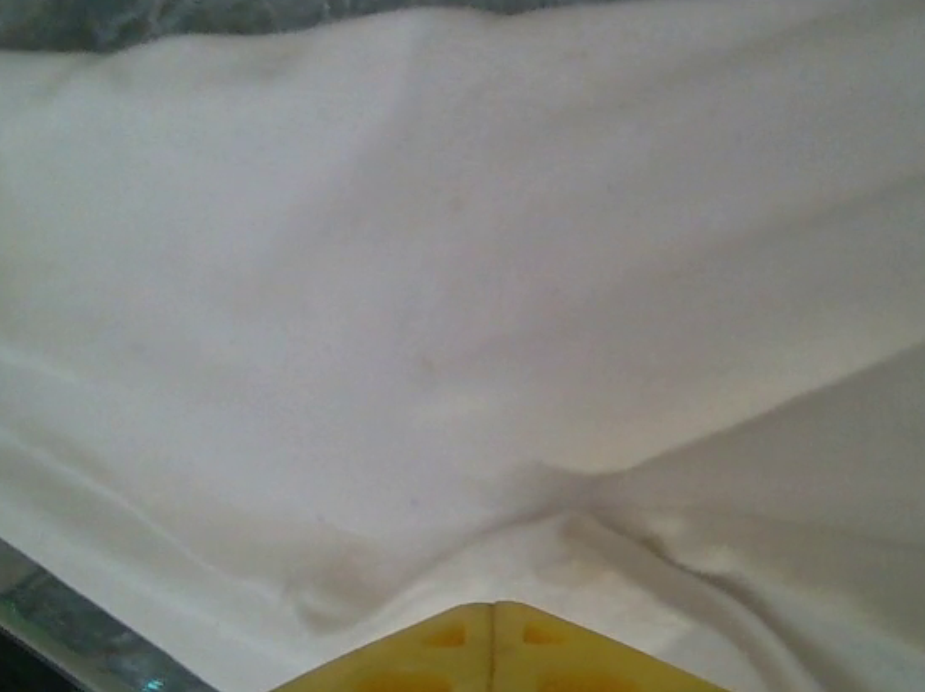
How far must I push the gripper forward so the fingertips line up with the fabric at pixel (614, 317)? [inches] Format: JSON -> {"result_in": 1.5}
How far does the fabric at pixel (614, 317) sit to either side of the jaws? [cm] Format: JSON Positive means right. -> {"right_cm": 2.0}
